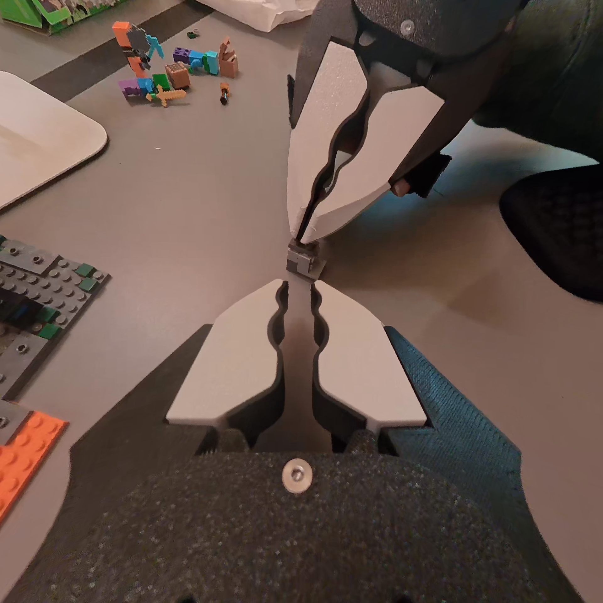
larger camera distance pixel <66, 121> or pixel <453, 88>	pixel <66, 121>
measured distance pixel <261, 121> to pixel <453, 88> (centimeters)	19.3
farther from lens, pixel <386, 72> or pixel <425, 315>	pixel <425, 315>
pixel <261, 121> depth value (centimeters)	25.0
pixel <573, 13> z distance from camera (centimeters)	14.9
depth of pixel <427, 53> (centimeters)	11.2
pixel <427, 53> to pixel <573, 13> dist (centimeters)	12.6
